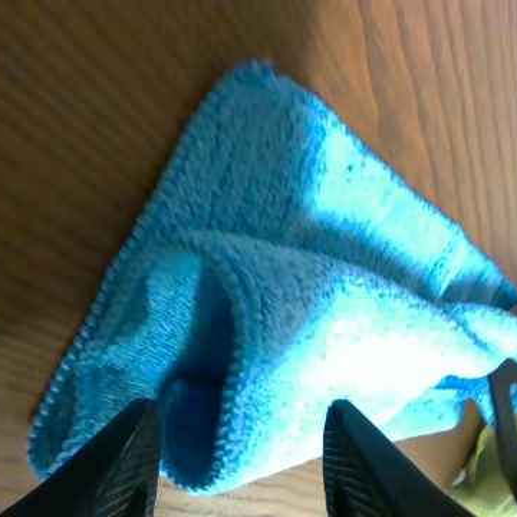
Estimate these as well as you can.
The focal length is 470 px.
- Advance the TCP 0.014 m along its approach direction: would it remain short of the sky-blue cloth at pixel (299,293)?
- Yes
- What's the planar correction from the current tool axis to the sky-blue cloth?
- Right 0.017 m / up 0.011 m
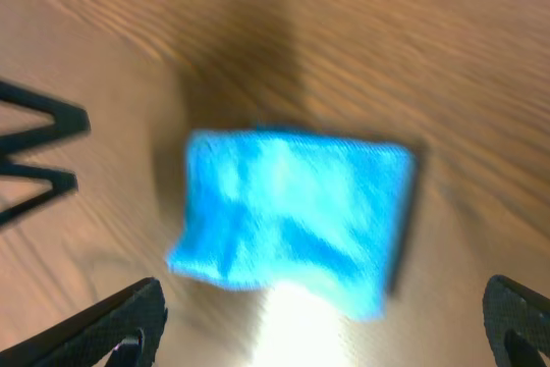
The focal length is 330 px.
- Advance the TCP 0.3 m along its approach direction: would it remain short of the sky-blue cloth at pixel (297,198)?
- No
